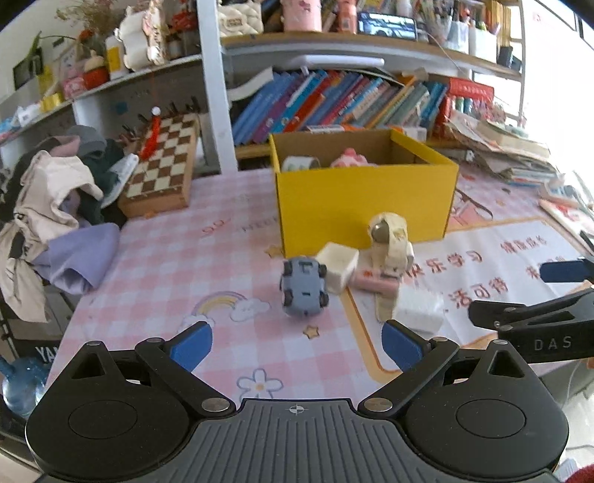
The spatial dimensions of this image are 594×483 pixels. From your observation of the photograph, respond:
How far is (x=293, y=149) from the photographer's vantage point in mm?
472

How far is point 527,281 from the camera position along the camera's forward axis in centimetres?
29.1

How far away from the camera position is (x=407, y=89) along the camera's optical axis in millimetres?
633

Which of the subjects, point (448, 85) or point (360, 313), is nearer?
point (360, 313)

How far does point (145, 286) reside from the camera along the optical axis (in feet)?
1.09

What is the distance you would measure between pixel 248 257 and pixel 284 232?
67mm

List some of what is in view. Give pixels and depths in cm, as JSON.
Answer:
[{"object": "chessboard", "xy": [163, 164], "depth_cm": 50.3}, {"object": "pink checked mat", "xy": [156, 275], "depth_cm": 34.9}, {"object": "grey toy car", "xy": [304, 288], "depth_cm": 26.1}, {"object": "tape roll", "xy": [301, 162], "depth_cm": 42.2}]

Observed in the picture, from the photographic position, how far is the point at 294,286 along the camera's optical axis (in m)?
0.26

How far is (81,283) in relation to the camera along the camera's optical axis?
314 mm

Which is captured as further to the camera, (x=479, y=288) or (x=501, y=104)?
(x=501, y=104)

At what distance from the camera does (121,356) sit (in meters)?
0.08

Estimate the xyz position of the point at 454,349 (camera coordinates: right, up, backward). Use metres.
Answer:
(0.054, -0.032, -0.081)

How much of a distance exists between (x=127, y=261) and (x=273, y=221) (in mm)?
247

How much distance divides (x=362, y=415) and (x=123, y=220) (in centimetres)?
56.9

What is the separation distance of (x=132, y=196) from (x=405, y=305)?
0.51 metres

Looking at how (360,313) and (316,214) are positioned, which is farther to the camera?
(316,214)

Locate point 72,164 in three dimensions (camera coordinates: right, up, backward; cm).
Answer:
(-43.1, 17.5, -37.8)

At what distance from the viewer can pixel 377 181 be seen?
30.5 centimetres
